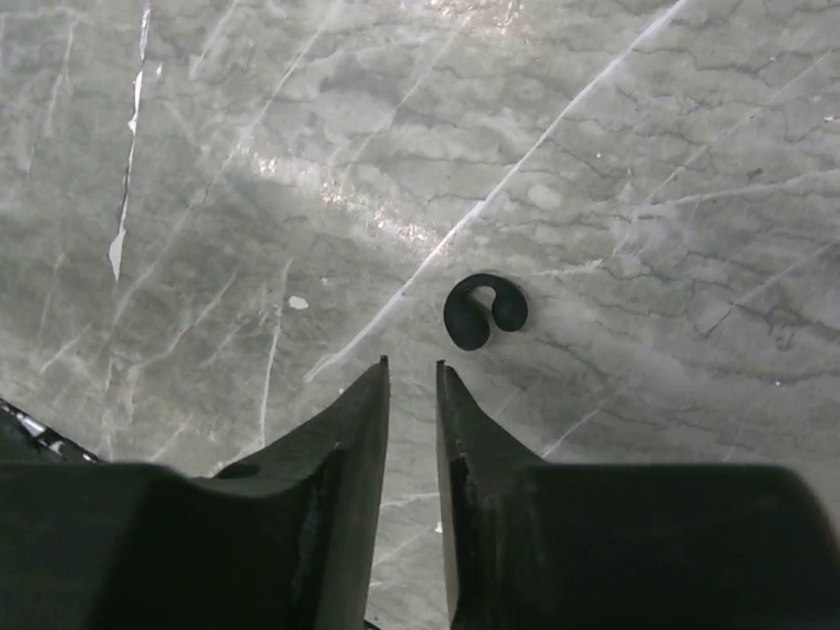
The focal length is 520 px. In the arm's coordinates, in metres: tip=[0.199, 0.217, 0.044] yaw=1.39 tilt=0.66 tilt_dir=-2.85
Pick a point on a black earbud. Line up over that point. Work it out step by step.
Black earbud: pixel (465, 318)
Going straight down, the gripper lands at: (449, 336)
Offset right in the image ≈ 0.008 m
Offset up in the image ≈ 0.011 m
Image right, in the arm's axes = (cos(yaw), sin(yaw)) = (cos(1.39), sin(1.39)) = (0.180, 0.984)
Image up, in the arm's axes = (-sin(yaw), cos(yaw)) = (-0.984, 0.180)
Move = offset right * image right + offset up * image up = 0.008 * (0.180, 0.984) + 0.011 * (-0.984, 0.180) = (-0.009, 0.010) m
Goal = tip + move = (0.199, 0.217) + (-0.009, 0.010) = (0.190, 0.227) m
Length of the move = sqrt((-0.009)^2 + 0.010^2) = 0.013 m
Lined up before moving (within 0.02 m)? 0.013 < 0.02, so yes
